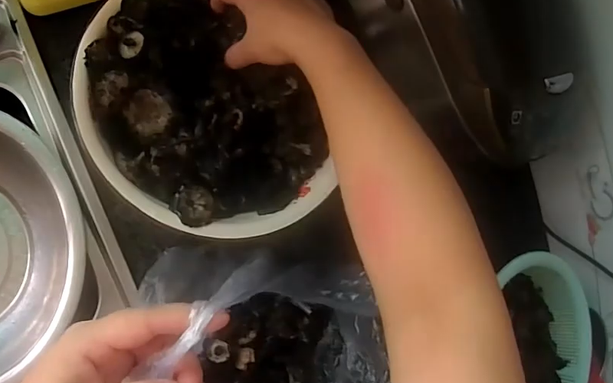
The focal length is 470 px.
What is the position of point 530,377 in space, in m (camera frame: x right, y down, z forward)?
(0.290, 0.203, 0.496)

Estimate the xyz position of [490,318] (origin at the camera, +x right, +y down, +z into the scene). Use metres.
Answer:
(0.112, 0.067, 0.254)

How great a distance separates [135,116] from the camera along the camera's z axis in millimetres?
396

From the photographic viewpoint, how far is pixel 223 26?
16.70 inches

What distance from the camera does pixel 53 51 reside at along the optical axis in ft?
1.440

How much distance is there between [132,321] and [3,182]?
0.362m

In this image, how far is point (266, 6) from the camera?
13.58 inches

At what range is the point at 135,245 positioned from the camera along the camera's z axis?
449mm

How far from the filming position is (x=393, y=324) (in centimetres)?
28.7

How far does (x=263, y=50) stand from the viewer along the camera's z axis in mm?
362

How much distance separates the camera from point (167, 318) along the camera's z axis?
0.225m

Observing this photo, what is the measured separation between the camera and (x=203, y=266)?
418 millimetres

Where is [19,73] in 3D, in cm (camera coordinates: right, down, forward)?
(-29.3, -13.7, 42.3)
